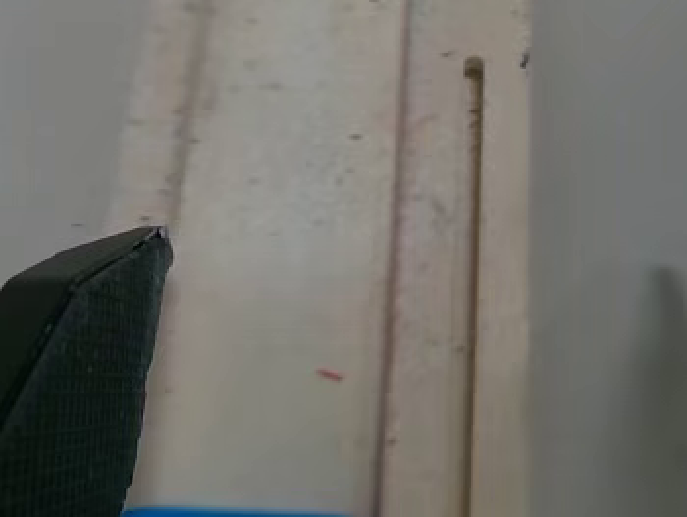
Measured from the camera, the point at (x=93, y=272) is 8 cm away.
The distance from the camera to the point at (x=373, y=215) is 11 cm.
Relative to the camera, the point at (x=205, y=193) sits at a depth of 12 cm.
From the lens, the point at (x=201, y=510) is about 10 cm away.
